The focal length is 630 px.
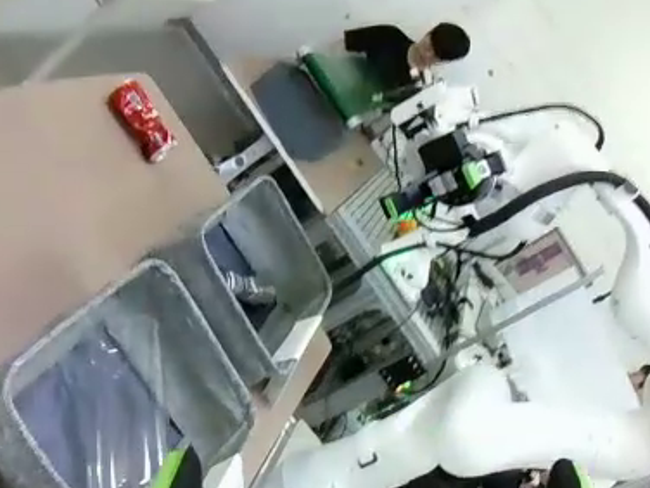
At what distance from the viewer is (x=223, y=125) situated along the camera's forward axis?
3356 millimetres

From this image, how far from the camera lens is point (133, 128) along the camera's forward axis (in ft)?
2.987

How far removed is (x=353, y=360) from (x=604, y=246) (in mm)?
1580

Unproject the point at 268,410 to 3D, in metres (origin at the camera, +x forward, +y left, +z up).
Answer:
(0.857, 0.080, -0.233)

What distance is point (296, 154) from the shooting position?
1.983m

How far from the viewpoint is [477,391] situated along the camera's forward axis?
0.862 meters

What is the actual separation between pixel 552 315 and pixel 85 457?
1785mm

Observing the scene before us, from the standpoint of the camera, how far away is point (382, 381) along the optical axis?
7.256 feet

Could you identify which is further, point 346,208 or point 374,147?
point 374,147

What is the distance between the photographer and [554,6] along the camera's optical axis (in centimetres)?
295.0

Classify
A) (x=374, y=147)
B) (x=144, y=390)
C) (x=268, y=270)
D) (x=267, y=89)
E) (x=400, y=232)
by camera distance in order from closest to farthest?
(x=144, y=390) < (x=268, y=270) < (x=267, y=89) < (x=400, y=232) < (x=374, y=147)

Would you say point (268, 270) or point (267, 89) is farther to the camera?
point (267, 89)

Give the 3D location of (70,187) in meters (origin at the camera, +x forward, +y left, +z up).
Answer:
(0.754, 0.323, 0.077)

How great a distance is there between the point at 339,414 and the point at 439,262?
708 mm

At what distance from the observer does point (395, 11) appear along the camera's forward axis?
3.210 meters

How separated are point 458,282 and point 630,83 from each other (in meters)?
1.517

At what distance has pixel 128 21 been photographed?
307.8cm

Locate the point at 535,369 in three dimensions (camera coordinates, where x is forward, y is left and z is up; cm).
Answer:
(197.1, -69.9, -40.5)

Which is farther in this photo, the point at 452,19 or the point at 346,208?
the point at 452,19

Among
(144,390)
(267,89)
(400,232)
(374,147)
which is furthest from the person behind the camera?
(374,147)

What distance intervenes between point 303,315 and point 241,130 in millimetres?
2668

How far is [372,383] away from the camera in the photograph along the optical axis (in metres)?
2.235

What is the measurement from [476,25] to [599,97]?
0.743 metres
